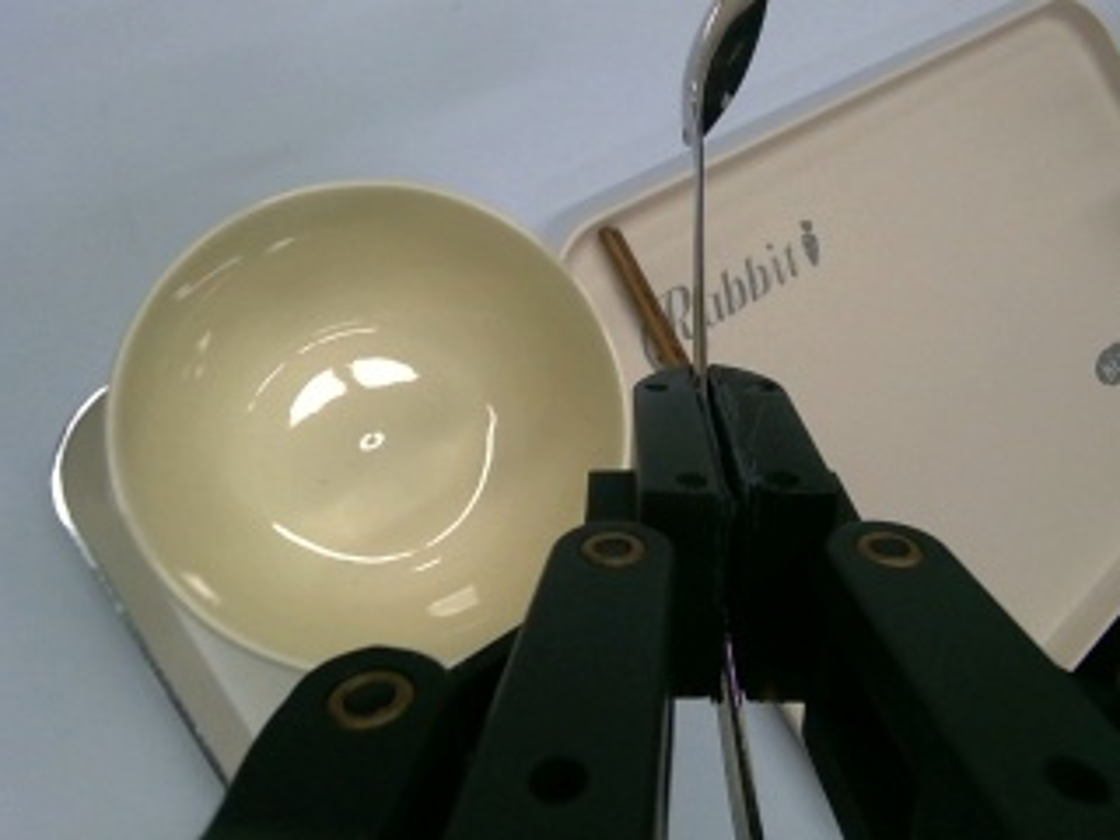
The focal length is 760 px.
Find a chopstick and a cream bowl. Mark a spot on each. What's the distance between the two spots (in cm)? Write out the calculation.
Chopstick: at (656, 313), depth ≈ 28.5 cm
Cream bowl: at (365, 411), depth ≈ 23.3 cm
Gap in the image plane ≈ 9.8 cm
Depth gap = 28.5 - 23.3 = 5.2 cm
Straight-line distance = √(gap in the image plane² + depth gap²) = √(9.8² + 5.2²) = 11.1 cm
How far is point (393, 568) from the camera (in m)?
0.23
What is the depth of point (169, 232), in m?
0.23
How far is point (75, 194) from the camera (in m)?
0.22
